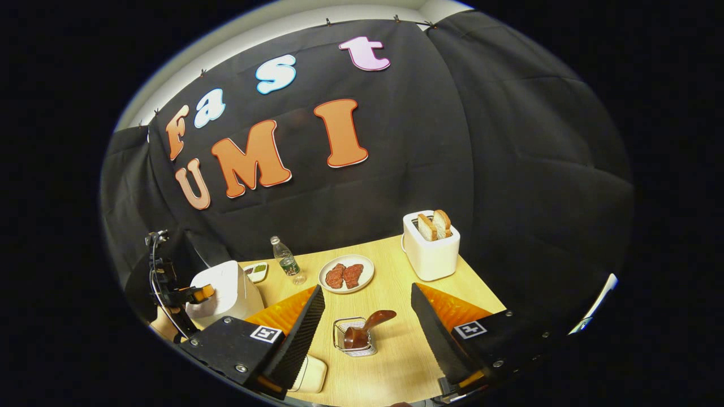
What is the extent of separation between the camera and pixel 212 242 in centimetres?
79.7

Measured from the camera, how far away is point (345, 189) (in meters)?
0.726

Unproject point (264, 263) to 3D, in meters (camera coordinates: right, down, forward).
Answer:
(-0.490, 0.311, 0.751)

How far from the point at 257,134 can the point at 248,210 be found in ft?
1.293

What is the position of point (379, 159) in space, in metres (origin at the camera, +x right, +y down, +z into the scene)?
(0.060, -0.216, 0.683)

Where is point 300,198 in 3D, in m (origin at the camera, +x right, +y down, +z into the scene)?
(-0.268, -0.043, 0.726)

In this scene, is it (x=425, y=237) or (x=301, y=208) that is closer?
(x=425, y=237)

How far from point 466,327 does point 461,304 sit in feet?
0.113

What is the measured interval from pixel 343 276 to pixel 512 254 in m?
0.694

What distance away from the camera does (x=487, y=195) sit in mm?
653

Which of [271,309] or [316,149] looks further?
[316,149]

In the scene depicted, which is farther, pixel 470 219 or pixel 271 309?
pixel 470 219

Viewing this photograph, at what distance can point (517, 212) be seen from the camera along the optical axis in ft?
1.671

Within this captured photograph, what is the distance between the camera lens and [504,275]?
1.926ft

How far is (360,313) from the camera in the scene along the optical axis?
16.23 inches

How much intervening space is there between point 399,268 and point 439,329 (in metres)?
0.524

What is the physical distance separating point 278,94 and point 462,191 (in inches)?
37.27

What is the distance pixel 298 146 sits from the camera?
63.6 cm

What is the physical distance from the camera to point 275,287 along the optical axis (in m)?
0.578

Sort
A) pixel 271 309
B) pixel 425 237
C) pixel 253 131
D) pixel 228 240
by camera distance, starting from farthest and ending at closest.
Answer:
pixel 228 240 → pixel 253 131 → pixel 425 237 → pixel 271 309

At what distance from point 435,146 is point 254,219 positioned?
0.893 metres

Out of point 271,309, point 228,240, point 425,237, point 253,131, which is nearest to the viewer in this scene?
point 271,309

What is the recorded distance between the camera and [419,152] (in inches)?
26.81
